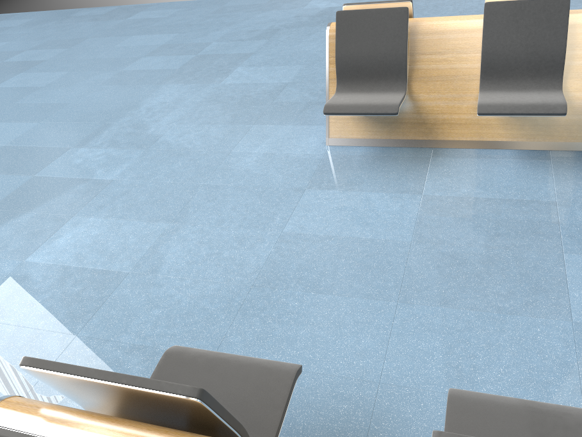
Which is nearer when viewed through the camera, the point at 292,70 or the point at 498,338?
the point at 498,338

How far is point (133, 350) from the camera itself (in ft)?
8.60

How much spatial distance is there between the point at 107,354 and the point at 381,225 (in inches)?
63.2

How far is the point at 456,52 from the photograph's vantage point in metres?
3.75

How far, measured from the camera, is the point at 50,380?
1.39 m

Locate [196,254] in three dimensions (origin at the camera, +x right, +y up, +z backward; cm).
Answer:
(-54, -20, -321)

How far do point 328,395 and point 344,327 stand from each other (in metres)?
0.38

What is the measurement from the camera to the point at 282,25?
7.32 m

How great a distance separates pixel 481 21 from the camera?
3681 millimetres

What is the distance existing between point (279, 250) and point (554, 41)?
213 centimetres

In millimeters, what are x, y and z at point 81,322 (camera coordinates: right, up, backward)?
(-1047, -520, -2834)

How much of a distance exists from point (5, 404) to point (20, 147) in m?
4.04

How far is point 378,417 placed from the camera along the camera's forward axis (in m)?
2.16

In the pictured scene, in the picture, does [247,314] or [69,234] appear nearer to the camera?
[247,314]

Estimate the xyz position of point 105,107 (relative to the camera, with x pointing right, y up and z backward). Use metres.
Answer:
(-1.81, 1.09, -5.52)

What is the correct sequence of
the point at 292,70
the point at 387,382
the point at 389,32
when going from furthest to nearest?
the point at 292,70 → the point at 389,32 → the point at 387,382

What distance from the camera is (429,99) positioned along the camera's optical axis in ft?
12.7

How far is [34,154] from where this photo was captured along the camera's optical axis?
4751 millimetres

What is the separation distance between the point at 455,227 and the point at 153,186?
2.07 m

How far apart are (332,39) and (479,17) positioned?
984mm

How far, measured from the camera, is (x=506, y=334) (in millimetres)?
2425

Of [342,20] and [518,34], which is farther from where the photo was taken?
[342,20]

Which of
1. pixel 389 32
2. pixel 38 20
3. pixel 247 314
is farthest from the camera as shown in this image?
pixel 38 20
